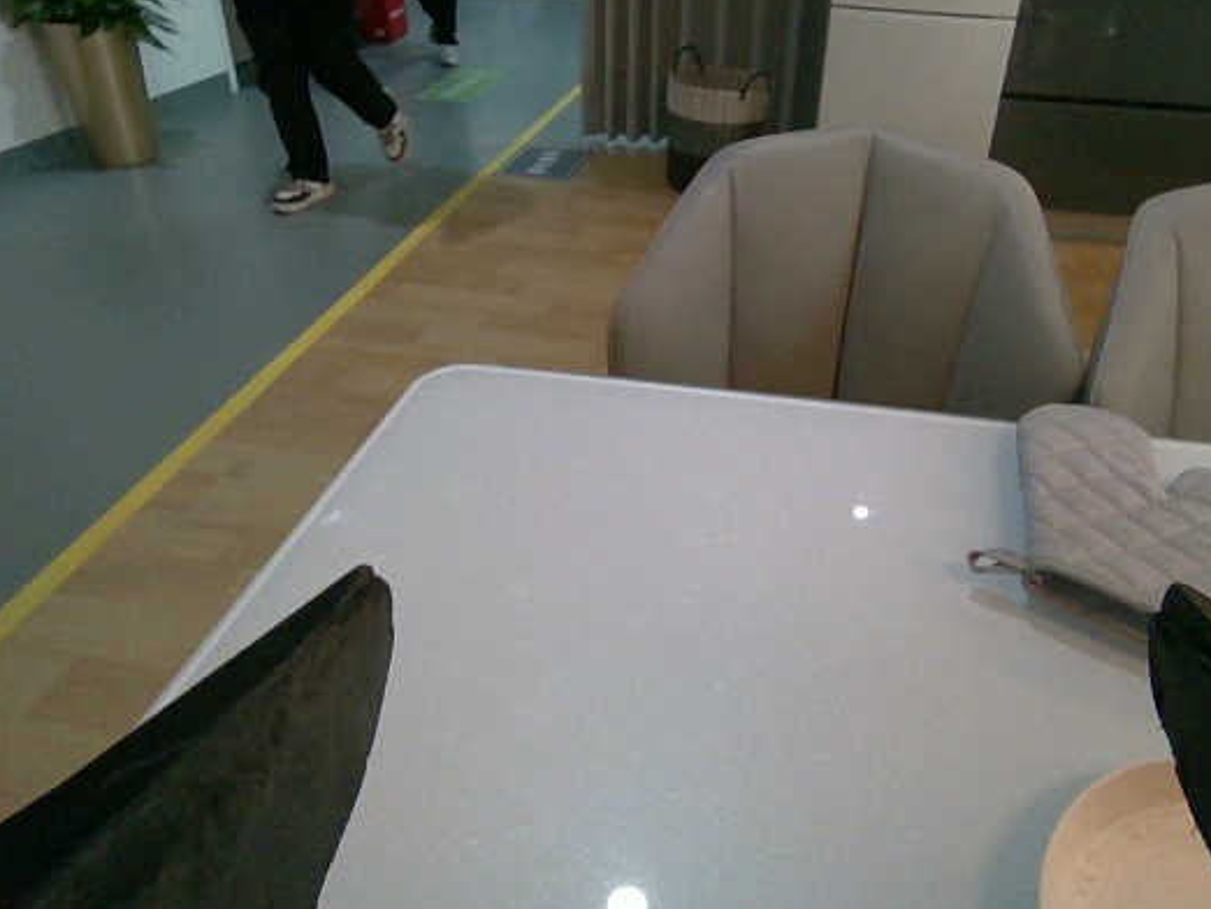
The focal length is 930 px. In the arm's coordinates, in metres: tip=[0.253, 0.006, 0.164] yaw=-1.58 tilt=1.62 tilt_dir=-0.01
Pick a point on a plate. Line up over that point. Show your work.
Plate: pixel (1133, 884)
Where the gripper would land: below the picture
Offset right in the picture ≈ 0.213 m
Offset up in the picture ≈ 0.199 m
Picture right, in the arm's axes = (cos(yaw), sin(yaw)) = (cos(-1.58), sin(-1.58)) = (-0.009, -1.000)
Picture up, in the arm's axes = (-sin(yaw), cos(yaw)) = (1.000, -0.009)
Move = offset right × picture right + offset up × picture up = 0.213 × (-0.009, -1.000) + 0.199 × (1.000, -0.009) = (0.197, -0.215) m
Target = tip + move = (0.253, 0.006) + (0.197, -0.215) = (0.450, -0.209) m
Distance to move = √(0.197² + (-0.215)²) = 0.292 m
Lined up already (within 0.02 m)? 0.292 ≥ 0.02, so no
